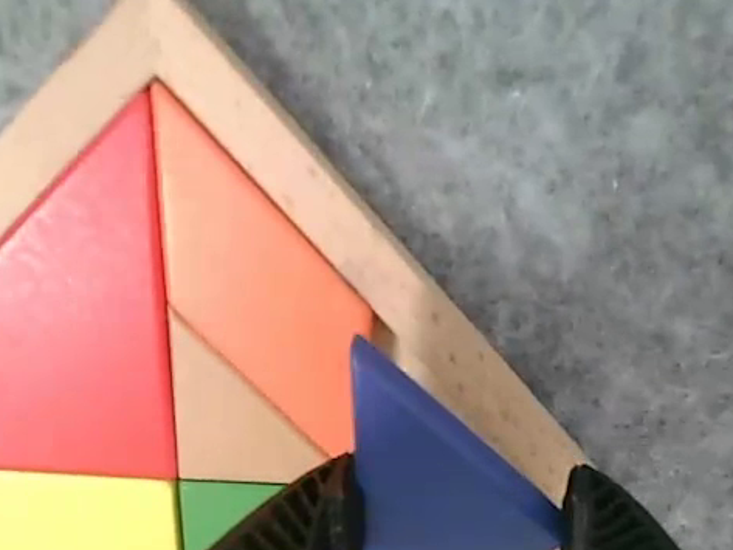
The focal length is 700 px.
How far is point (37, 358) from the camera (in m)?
0.123
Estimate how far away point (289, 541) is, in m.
0.102
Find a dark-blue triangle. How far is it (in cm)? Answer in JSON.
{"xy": [457, 522], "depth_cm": 12.1}
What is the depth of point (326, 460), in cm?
13.2
